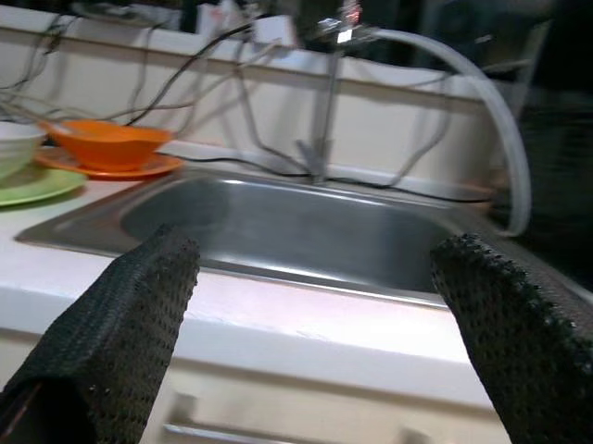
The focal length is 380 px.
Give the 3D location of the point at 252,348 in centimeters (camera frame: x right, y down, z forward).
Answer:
(-2.9, 8.6, 24.8)

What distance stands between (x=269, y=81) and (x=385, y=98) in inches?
8.99

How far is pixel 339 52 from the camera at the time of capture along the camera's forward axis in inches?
24.87

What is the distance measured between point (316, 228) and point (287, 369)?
44.8cm

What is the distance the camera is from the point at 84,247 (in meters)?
0.32

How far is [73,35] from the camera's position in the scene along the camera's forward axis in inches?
27.30

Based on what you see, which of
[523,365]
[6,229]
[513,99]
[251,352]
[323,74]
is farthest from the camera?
[323,74]

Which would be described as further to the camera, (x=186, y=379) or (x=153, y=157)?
(x=153, y=157)

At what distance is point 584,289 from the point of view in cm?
39.9

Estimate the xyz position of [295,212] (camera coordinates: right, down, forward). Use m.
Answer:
(-0.003, -0.012, 0.683)

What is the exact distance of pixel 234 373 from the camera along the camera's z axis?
0.859ft

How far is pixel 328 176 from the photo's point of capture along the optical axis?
76.0cm

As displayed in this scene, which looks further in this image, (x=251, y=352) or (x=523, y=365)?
(x=251, y=352)

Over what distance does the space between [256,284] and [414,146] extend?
0.55 m

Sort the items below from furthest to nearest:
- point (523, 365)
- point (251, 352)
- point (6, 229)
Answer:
point (6, 229)
point (251, 352)
point (523, 365)

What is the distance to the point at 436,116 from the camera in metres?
0.72

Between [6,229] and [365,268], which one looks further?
[365,268]

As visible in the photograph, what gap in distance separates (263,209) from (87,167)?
11.40 inches

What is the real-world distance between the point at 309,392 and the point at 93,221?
0.27 m

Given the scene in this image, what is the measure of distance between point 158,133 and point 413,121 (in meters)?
0.48

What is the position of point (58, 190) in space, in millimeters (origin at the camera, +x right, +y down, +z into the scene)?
(-273, -33, 424)

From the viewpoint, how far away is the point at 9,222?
35.0 cm

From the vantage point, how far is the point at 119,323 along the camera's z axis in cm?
6.2
